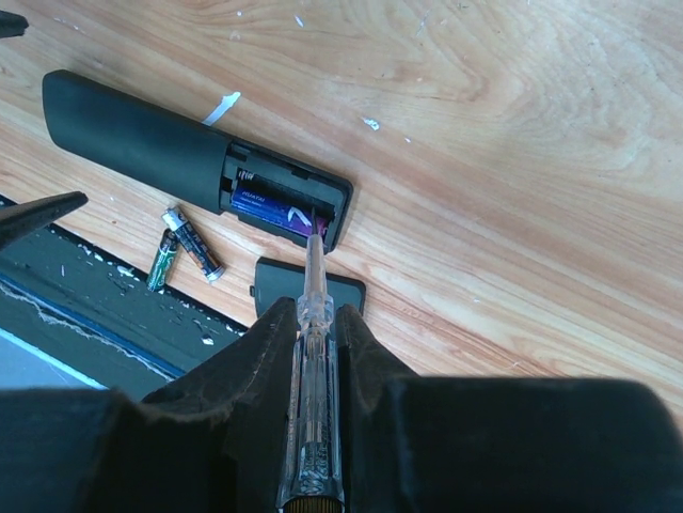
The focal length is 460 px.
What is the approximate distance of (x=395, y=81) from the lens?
0.171m

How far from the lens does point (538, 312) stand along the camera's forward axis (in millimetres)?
201

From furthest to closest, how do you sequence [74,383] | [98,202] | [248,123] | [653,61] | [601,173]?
[74,383] > [98,202] > [248,123] > [601,173] > [653,61]

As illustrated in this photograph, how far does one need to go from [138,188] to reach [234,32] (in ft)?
0.325

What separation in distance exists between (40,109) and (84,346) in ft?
0.540

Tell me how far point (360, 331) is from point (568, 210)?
0.364 ft

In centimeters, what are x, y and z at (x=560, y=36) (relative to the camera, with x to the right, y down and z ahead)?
(7.2, -7.2, 14.9)

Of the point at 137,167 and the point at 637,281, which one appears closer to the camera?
the point at 637,281

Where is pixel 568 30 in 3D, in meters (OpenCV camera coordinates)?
(0.073, -0.073, 0.148)

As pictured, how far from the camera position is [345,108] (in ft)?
0.596

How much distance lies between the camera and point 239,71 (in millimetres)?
187

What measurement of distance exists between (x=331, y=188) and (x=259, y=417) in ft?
0.421

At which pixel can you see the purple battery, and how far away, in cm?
(283,212), 20.0 cm

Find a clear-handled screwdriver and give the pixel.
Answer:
[313, 363]

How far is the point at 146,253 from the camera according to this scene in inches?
10.06

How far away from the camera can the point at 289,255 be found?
0.227 metres

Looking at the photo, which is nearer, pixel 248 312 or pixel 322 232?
pixel 322 232

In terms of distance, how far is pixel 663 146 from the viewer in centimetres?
15.6

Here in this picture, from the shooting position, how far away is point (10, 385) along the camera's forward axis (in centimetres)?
37.9
